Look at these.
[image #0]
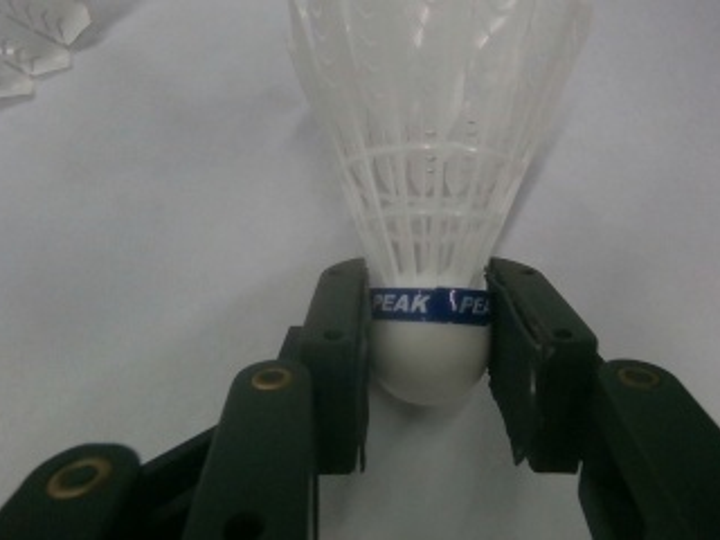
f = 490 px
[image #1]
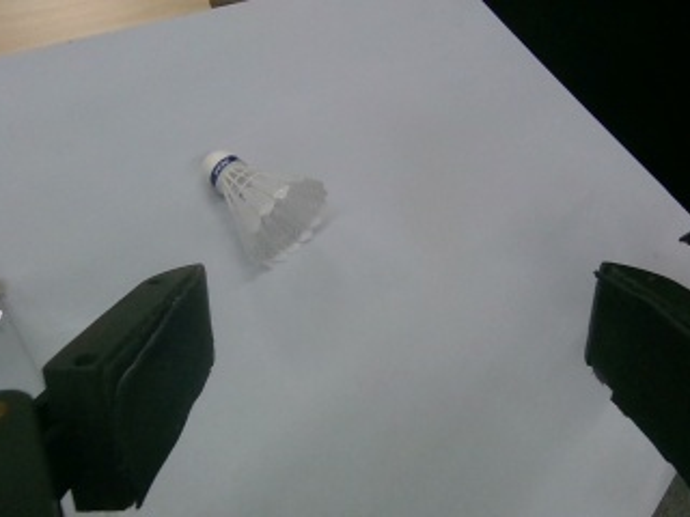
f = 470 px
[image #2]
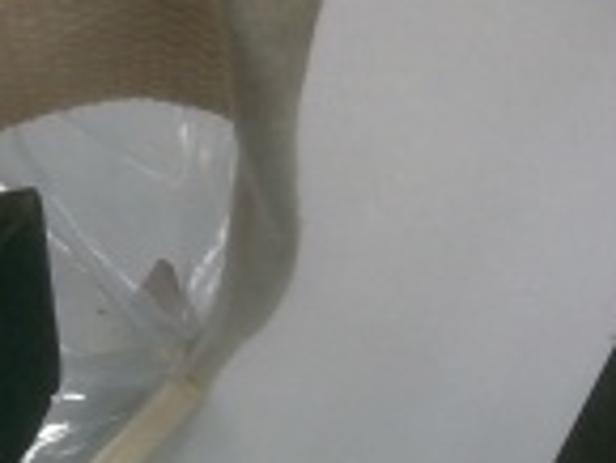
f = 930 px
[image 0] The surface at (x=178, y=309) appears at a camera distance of 109 millimetres.
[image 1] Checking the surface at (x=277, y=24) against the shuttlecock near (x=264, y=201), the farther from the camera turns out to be the surface at (x=277, y=24).
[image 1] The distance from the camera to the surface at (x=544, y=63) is 546 millimetres.
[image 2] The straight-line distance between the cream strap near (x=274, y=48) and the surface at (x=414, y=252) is 230 millimetres.
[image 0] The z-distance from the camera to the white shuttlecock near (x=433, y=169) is 76 millimetres.
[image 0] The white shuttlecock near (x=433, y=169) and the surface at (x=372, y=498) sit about 68 millimetres from each other.
